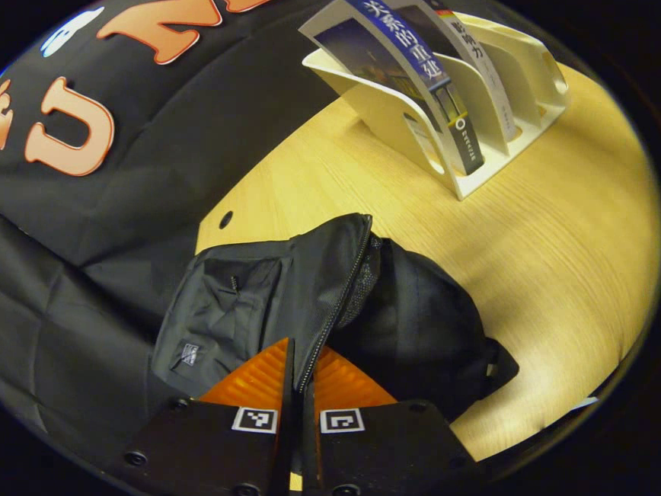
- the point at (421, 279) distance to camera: 20 cm.
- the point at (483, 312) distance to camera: 18 cm.
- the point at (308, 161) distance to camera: 45 cm.
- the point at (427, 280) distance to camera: 19 cm.
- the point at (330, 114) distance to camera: 50 cm.
